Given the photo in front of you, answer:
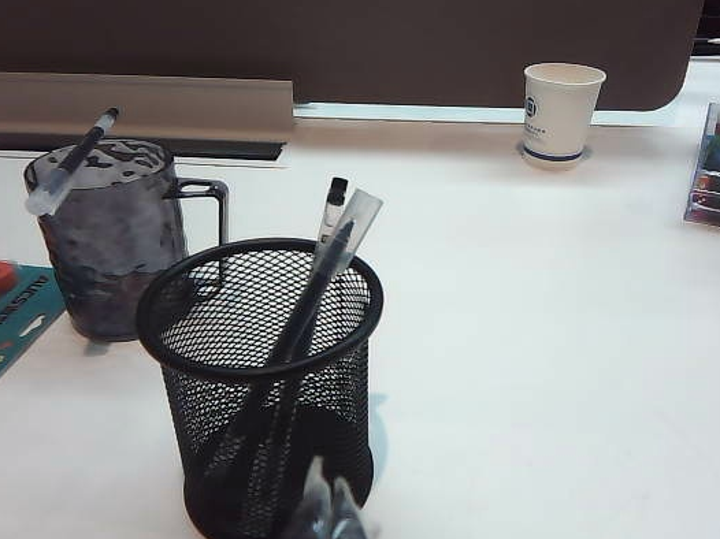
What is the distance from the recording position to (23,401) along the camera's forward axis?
331 millimetres

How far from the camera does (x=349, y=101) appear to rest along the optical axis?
27.76 inches

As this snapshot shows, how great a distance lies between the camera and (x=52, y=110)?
2.322 ft

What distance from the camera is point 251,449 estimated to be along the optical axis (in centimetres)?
22.5

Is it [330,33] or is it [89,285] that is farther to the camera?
[330,33]

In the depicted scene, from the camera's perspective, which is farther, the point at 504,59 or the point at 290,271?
the point at 504,59

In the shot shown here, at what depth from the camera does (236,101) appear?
68.0 cm

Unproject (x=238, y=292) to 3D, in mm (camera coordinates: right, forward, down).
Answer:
(-53, 276, 10)

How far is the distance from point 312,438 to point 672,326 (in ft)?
0.841

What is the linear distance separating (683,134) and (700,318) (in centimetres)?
36.7

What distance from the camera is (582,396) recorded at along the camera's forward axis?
0.326 metres

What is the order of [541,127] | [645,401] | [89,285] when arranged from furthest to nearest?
[541,127] → [89,285] → [645,401]

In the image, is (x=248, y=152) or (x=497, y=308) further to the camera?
(x=248, y=152)

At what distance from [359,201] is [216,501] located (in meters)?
0.128

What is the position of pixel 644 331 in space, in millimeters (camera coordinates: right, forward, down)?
(172, 371, 38)

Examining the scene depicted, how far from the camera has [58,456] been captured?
0.300 m

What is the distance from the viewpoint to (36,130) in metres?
0.700

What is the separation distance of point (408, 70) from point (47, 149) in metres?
0.381

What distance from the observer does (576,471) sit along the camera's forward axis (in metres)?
0.284

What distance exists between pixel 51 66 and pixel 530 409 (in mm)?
668

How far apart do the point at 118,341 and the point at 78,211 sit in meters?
0.086

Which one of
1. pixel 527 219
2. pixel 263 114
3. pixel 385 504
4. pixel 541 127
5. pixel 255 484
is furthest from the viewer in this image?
pixel 263 114

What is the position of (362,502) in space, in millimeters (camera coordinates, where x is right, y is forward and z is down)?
(1, 272, 101)
